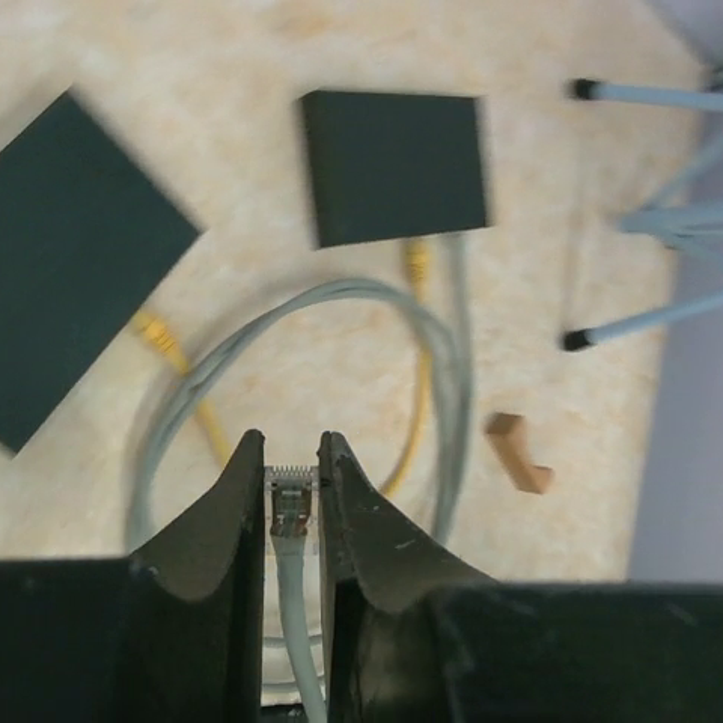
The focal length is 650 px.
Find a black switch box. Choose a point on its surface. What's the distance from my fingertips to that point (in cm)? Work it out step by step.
Where the fingertips would meet: at (295, 446), depth: about 14.9 cm
Black switch box: at (393, 142), depth: about 43.3 cm
Forward = object depth - fingertip depth = 43.3 - 14.9 = 28.4 cm
Right of the fingertips: about 6.6 cm
Down from the fingertips: about -16.6 cm
Total distance = sqrt(forward^2 + right^2 + down^2) = sqrt(28.4^2 + 6.6^2 + (-16.6)^2) = 33.6 cm
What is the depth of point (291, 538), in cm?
14.2
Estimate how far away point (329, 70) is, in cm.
42.9
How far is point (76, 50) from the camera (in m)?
0.337
